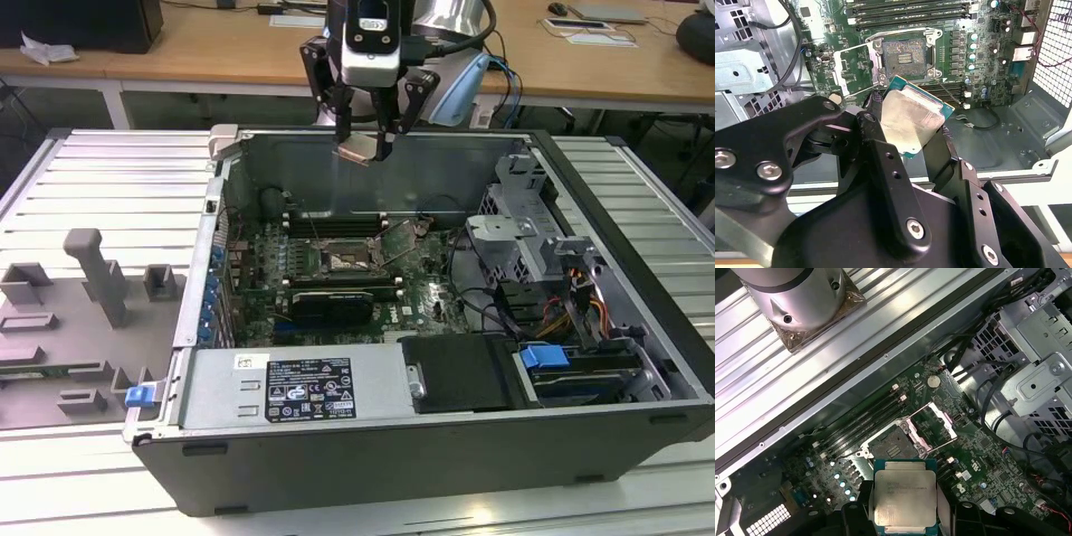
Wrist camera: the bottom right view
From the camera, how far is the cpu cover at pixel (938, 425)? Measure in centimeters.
Around 34.3 cm.
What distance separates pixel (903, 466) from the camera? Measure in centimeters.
Maybe 15.8 cm.
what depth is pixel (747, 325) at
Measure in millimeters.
Maybe 386 mm.
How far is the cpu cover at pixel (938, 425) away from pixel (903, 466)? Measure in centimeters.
~19.6 cm
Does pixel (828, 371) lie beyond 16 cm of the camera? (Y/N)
Y
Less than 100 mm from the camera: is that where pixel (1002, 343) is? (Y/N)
N
